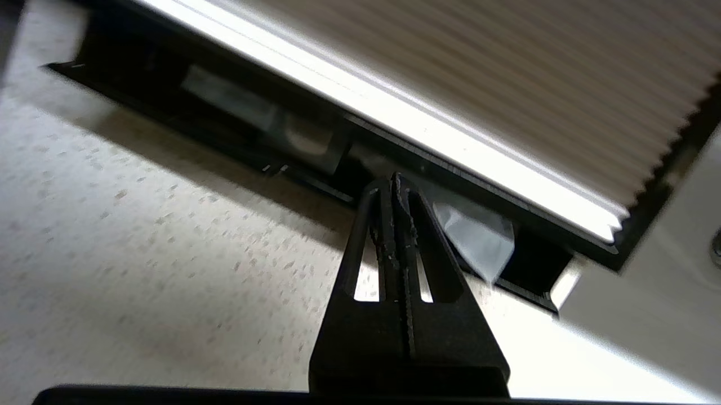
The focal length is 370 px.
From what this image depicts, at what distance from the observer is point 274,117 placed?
166 mm

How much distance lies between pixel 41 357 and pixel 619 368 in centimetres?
48.5

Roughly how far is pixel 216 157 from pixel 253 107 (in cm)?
4.0

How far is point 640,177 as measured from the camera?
0.130 metres

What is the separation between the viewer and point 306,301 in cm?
20.6

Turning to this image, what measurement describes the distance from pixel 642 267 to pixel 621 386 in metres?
0.128

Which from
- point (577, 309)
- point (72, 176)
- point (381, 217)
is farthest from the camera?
point (577, 309)

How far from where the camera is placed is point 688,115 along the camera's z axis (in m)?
0.127

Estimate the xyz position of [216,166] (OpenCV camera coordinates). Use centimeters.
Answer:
(-7.4, -2.1, 19.0)

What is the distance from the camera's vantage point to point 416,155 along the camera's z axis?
12.6 cm

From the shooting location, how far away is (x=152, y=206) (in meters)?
0.193

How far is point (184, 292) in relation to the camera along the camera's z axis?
0.665 feet

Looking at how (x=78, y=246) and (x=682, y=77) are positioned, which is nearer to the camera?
(x=682, y=77)

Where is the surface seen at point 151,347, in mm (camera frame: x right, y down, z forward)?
(-120, 82, 209)

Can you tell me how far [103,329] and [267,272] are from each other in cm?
10.1

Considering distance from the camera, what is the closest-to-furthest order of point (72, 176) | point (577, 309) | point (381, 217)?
point (381, 217) → point (72, 176) → point (577, 309)

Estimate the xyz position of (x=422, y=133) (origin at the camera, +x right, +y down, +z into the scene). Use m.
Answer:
(0.022, -0.025, 0.125)

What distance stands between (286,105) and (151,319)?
0.157 m

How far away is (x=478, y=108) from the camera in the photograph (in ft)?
0.406

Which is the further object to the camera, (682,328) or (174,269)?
(682,328)

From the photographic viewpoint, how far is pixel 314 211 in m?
0.196

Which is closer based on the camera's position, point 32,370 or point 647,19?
point 647,19

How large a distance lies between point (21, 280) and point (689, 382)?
0.577 m
